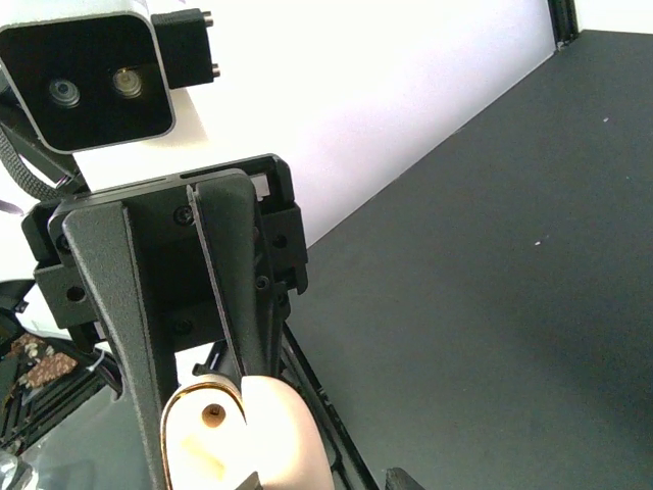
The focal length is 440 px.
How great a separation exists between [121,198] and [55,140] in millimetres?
27

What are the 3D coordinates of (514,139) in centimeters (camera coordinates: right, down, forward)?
(28.5, -16.0, 67.5)

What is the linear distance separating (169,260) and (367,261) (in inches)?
20.17

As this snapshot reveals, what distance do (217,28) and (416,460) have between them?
57.6 cm

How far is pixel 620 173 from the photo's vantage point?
539 millimetres

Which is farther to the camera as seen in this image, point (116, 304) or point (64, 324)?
point (64, 324)

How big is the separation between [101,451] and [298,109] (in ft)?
1.99

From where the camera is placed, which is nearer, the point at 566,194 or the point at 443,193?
the point at 566,194

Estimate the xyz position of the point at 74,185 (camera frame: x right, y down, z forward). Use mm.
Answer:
(-102, -24, 175)

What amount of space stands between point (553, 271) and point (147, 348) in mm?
478

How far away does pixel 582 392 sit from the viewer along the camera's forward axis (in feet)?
1.31

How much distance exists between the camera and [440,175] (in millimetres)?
703

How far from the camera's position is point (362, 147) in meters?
0.76

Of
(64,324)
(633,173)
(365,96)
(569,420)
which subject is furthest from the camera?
(365,96)

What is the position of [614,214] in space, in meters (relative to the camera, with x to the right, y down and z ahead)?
(0.326, -0.034, 0.504)

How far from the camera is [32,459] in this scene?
28.89 inches

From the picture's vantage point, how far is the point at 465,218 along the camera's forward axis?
2.013ft

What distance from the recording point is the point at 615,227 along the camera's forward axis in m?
0.49

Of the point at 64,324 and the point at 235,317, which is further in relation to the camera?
the point at 64,324

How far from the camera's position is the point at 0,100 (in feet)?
0.62

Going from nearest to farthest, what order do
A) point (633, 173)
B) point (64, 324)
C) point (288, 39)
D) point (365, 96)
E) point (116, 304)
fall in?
point (116, 304)
point (64, 324)
point (633, 173)
point (288, 39)
point (365, 96)

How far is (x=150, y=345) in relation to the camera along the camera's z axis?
5.00 inches

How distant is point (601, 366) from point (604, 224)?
0.18 meters
